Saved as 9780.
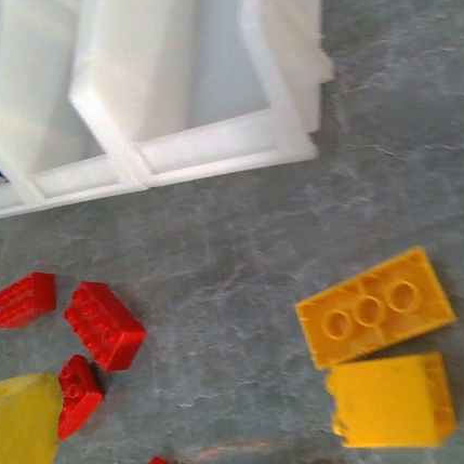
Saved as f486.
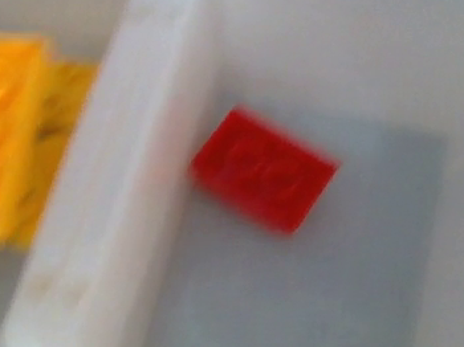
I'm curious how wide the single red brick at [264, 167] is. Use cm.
about 4.8 cm
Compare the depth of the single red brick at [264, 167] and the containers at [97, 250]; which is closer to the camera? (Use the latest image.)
the containers
